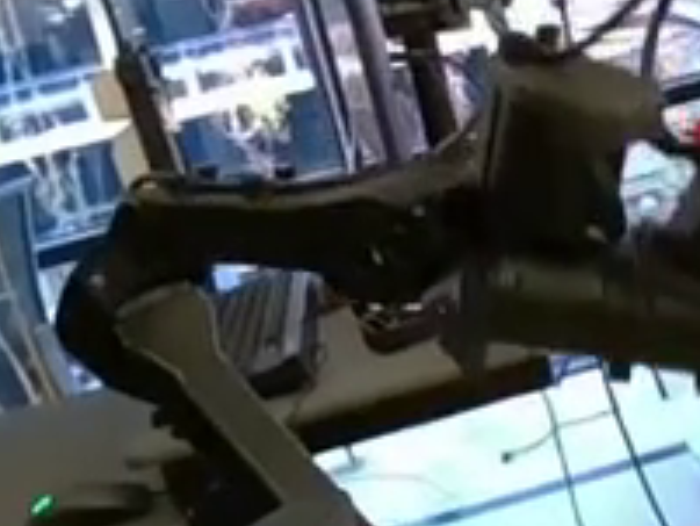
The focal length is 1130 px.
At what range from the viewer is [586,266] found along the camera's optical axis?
480mm

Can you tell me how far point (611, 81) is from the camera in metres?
0.465

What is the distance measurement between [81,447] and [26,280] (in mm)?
1948

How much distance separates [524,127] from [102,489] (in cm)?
85.8

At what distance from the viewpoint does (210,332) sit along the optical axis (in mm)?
713

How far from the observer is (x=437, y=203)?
0.512 meters

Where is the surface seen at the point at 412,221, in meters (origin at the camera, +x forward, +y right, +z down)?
(0.516, 0.031, -0.018)

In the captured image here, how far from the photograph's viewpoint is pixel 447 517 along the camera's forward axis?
3055 millimetres

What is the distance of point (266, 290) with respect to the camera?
1.464 m

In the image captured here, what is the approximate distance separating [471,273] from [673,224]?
92 mm

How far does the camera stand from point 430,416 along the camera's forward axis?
44.04 inches

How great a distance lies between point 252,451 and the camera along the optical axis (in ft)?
2.244

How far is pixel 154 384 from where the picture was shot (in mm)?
694

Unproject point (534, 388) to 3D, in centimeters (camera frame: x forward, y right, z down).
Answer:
(114.0, 19.2, 12.9)

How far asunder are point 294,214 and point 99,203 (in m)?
3.195

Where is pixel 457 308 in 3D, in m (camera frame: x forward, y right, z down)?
(0.519, 0.051, 0.021)
